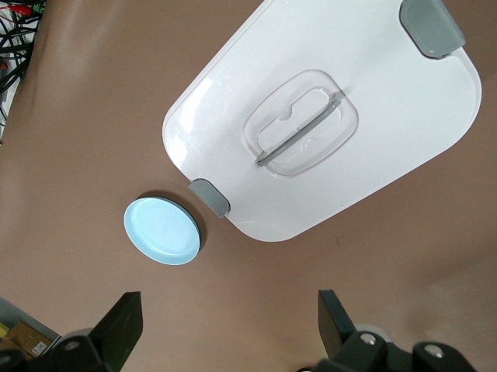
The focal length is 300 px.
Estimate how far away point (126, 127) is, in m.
0.556
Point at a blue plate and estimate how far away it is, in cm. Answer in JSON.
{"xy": [163, 230], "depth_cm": 64.0}
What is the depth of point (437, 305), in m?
0.596
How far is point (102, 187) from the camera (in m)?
0.655
